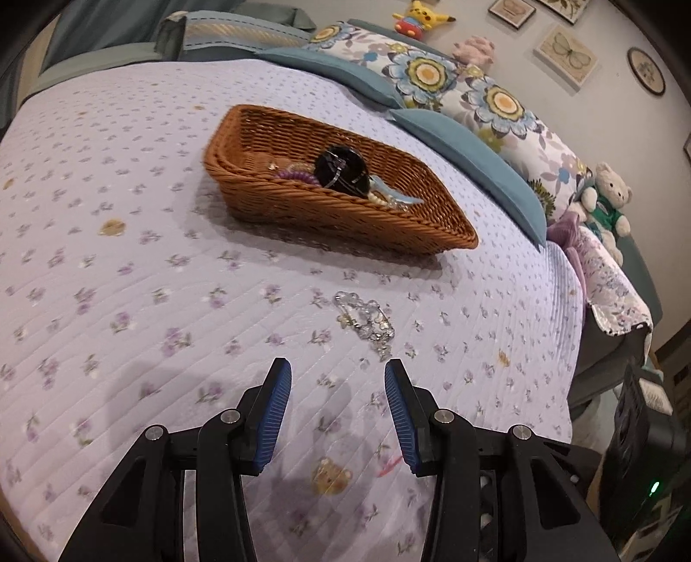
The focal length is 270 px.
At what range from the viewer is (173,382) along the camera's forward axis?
0.382ft

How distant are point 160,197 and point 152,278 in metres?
0.093

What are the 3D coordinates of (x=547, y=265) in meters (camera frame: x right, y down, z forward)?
(0.611, -0.088, 0.606)

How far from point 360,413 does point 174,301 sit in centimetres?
13.7

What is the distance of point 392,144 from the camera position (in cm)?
58.9

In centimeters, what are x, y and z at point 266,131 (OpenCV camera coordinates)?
(-9.0, -20.2, 27.5)

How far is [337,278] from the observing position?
22.5 cm

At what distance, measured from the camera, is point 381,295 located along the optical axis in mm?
237

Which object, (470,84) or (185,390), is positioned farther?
(470,84)

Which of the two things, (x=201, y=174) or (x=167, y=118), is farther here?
(x=167, y=118)

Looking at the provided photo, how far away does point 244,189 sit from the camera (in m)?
0.168

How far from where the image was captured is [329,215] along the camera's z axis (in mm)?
215

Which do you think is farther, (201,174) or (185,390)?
(201,174)

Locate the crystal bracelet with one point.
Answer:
[364, 322]

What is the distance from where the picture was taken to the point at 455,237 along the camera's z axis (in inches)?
9.65

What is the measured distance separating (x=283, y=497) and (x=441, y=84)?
1.237 meters

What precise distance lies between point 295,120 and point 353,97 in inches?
24.55

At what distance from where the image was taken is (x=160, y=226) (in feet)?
0.551
